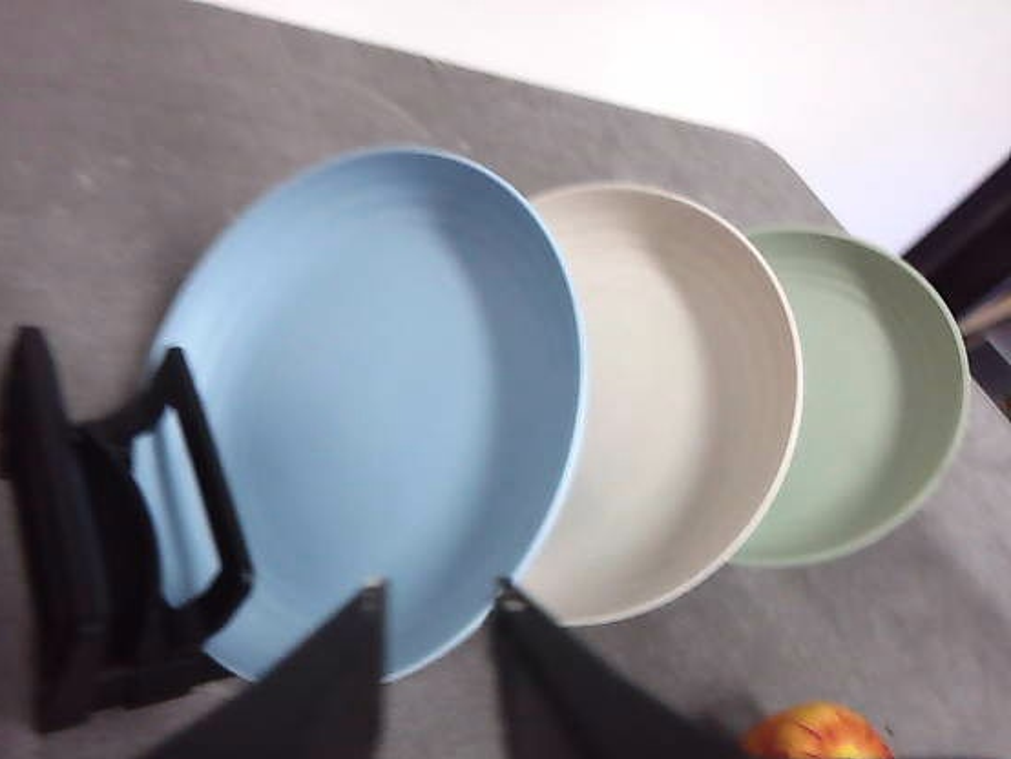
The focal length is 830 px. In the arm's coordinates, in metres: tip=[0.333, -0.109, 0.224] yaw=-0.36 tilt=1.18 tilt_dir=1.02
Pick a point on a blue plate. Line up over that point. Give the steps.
Blue plate: pixel (382, 393)
Going straight down, the gripper lands: below the picture
Error right in the picture ≈ 0.021 m
Error up in the picture ≈ 0.160 m
Picture right, in the arm's axes = (cos(yaw), sin(yaw)) = (cos(-0.36), sin(-0.36)) = (0.936, -0.352)
Picture up, in the arm's axes = (-sin(yaw), cos(yaw)) = (0.352, 0.936)
Move = error right × picture right + error up × picture up = 0.021 × (0.936, -0.352) + 0.160 × (0.352, 0.936) = (0.076, 0.142) m
Target = tip + move = (0.333, -0.109) + (0.076, 0.142) = (0.409, 0.033) m
Length of the move = √(0.076² + 0.142²) = 0.161 m
Lined up already (within 0.02 m)? 0.161 ≥ 0.02, so no
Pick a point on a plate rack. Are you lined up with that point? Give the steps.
Plate rack: pixel (81, 548)
Going straight down, the gripper lands: below the picture
Error right in the picture ≈ -0.062 m
Error up in the picture ≈ 0.078 m
Picture right, in the arm's axes = (cos(yaw), sin(yaw)) = (cos(-0.36), sin(-0.36)) = (0.936, -0.352)
Picture up, in the arm's axes = (-sin(yaw), cos(yaw)) = (0.352, 0.936)
Move = error right × picture right + error up × picture up = -0.062 × (0.936, -0.352) + 0.078 × (0.352, 0.936) = (-0.031, 0.095) m
Target = tip + move = (0.333, -0.109) + (-0.031, 0.095) = (0.302, -0.014) m
Length of the move = √((-0.031)² + 0.095²) = 0.100 m
Lined up (within 0.02 m)? 0.100 ≥ 0.02, so no
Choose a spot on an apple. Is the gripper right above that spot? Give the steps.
Apple: pixel (814, 734)
Going straight down, the gripper lands: below the picture
Error right in the picture ≈ 0.256 m
Error up in the picture ≈ 0.093 m
Picture right, in the arm's axes = (cos(yaw), sin(yaw)) = (cos(-0.36), sin(-0.36)) = (0.936, -0.352)
Picture up, in the arm's axes = (-sin(yaw), cos(yaw)) = (0.352, 0.936)
Move = error right × picture right + error up × picture up = 0.256 × (0.936, -0.352) + 0.093 × (0.352, 0.936) = (0.272, -0.003) m
Target = tip + move = (0.333, -0.109) + (0.272, -0.003) = (0.605, -0.112) m
Length of the move = √(0.272² + (-0.003)²) = 0.272 m
Lined up (within 0.02 m)? 0.272 ≥ 0.02, so no
